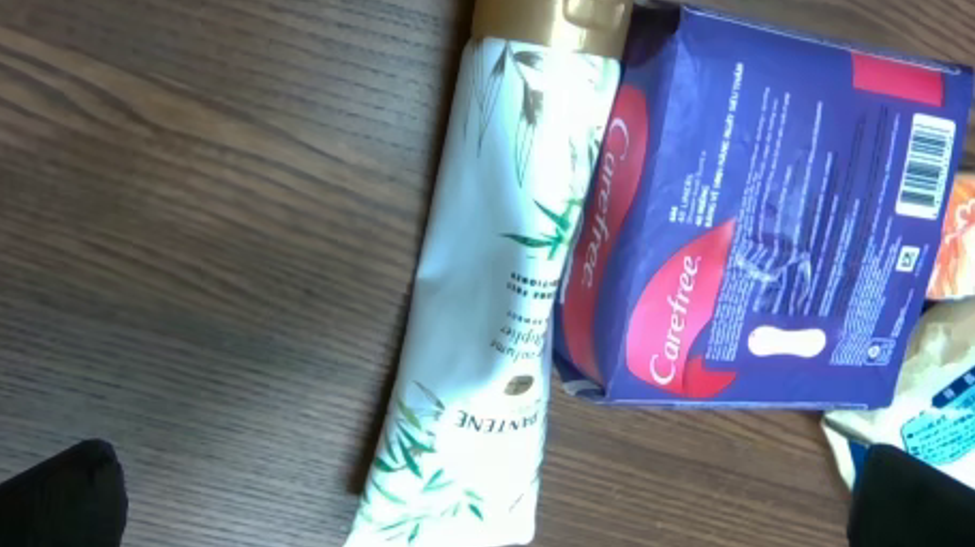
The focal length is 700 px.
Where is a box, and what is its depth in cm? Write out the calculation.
Location: (747, 274)
Edges: (715, 406), (805, 37)
Apparent span = sqrt((805 - 715)**2 + (406 - 37)**2) = 380 px
Actual span ~ 11.8 cm
Depth = focal length * actual span / apparent span = 700 * 11.8 / 380 = 21.7 cm
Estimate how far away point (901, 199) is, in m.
0.22
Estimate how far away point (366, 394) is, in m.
0.25
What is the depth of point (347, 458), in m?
0.26
